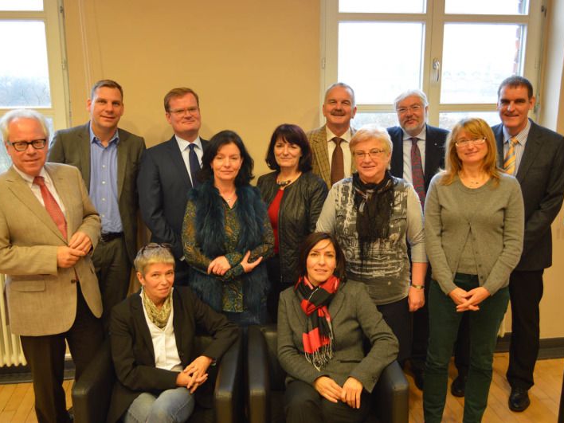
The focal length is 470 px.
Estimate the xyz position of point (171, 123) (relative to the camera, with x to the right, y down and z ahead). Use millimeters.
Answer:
(-644, -516, 2731)

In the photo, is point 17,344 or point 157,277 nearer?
point 157,277

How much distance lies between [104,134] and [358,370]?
187 cm

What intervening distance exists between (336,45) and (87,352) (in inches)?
96.4

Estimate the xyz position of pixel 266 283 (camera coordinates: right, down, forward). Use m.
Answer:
(-0.08, 0.37, 2.41)

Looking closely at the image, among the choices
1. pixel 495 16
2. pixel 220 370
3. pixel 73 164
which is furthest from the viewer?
pixel 495 16

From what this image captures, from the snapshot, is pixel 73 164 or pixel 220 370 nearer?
pixel 220 370

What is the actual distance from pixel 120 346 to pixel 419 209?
151cm

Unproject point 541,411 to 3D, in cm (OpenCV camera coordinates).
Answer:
(151, 117, 277)

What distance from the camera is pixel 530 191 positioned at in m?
2.66

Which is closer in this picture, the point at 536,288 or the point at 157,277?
the point at 157,277

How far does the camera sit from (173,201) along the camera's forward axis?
2676 millimetres

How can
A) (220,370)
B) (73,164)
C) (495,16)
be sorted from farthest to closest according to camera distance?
(495,16) > (73,164) > (220,370)

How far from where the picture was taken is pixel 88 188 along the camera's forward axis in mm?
2658

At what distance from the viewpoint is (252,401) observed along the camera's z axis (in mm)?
1820

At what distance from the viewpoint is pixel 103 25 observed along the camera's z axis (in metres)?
2.93

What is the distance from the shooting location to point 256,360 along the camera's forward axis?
2.02m

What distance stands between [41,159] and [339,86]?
65.6 inches

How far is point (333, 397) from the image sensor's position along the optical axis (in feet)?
6.33

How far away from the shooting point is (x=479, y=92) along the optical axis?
11.5ft

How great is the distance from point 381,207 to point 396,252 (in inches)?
9.3

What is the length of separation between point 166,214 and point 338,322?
1.20 metres

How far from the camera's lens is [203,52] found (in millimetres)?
3038
